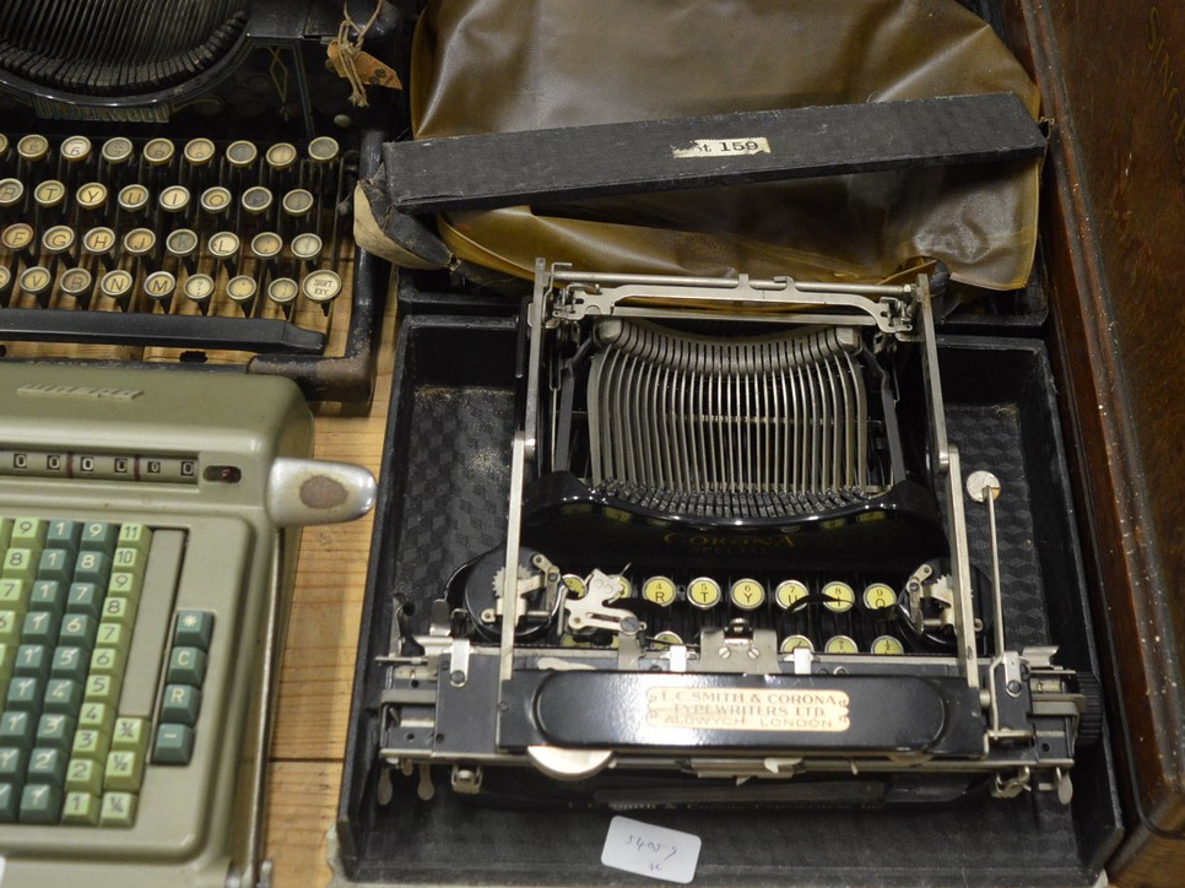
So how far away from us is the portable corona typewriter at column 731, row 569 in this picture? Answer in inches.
34.8in
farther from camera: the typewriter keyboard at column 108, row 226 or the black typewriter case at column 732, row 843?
The typewriter keyboard
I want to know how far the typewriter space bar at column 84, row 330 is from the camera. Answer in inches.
37.2in
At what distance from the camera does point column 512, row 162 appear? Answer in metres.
0.928m
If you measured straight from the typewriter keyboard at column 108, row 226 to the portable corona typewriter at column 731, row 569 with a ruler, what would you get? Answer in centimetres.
33.3cm
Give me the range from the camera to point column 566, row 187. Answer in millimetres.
916mm
